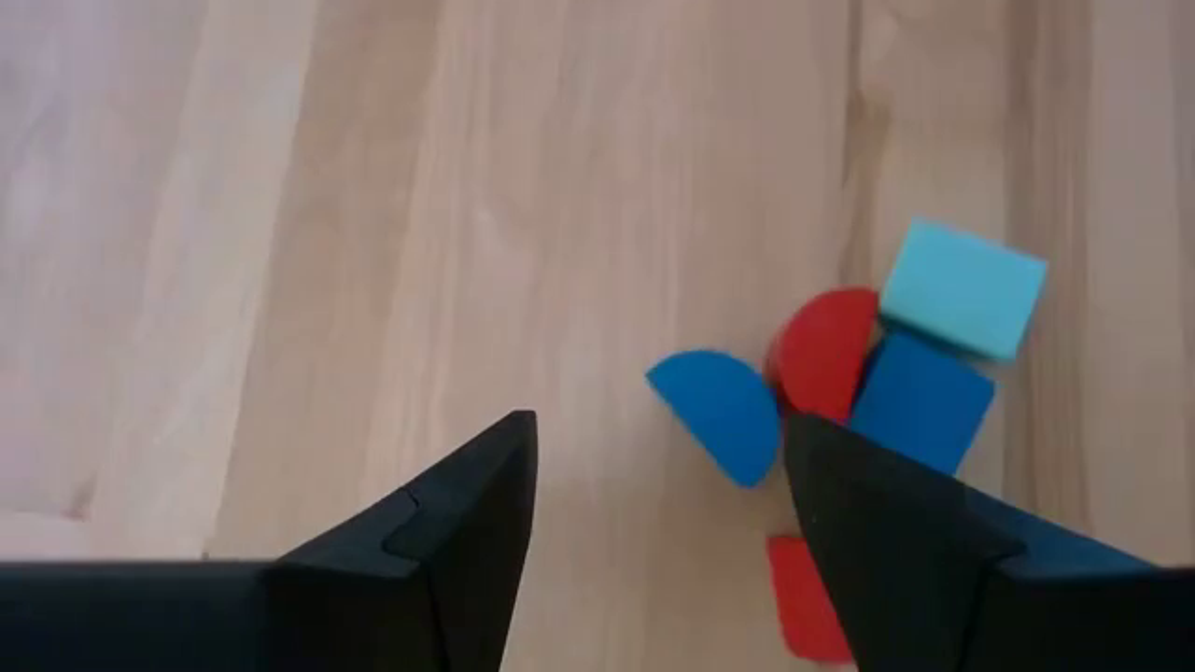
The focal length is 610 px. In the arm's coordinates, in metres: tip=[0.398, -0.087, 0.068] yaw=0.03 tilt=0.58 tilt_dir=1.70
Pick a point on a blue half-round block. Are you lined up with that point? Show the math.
Blue half-round block: pixel (712, 389)
Going straight down, the gripper lands at: (655, 461)
Offset right in the image ≈ 0.014 m
Offset up in the image ≈ 0.018 m
Image right, in the arm's axes = (cos(yaw), sin(yaw)) = (cos(0.03), sin(0.03)) = (1.000, 0.030)
Image up, in the arm's axes = (-sin(yaw), cos(yaw)) = (-0.030, 1.000)
Move = offset right × image right + offset up × image up = 0.014 × (1.000, 0.030) + 0.018 × (-0.030, 1.000) = (0.013, 0.018) m
Goal = tip + move = (0.398, -0.087) + (0.013, 0.018) = (0.411, -0.069) m
Distance to move = √(0.013² + 0.018²) = 0.022 m
Lined up (within 0.02 m)? 0.022 ≥ 0.02, so no
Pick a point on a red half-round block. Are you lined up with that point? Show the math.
Red half-round block: pixel (818, 346)
Going straight down, the gripper lands at: (655, 461)
Offset right in the image ≈ 0.041 m
Offset up in the image ≈ 0.027 m
Image right, in the arm's axes = (cos(yaw), sin(yaw)) = (cos(0.03), sin(0.03)) = (1.000, 0.030)
Image up, in the arm's axes = (-sin(yaw), cos(yaw)) = (-0.030, 1.000)
Move = offset right × image right + offset up × image up = 0.041 × (1.000, 0.030) + 0.027 × (-0.030, 1.000) = (0.040, 0.028) m
Goal = tip + move = (0.398, -0.087) + (0.040, 0.028) = (0.438, -0.059) m
Distance to move = √(0.040² + 0.028²) = 0.049 m
Lined up (within 0.02 m)? 0.049 ≥ 0.02, so no
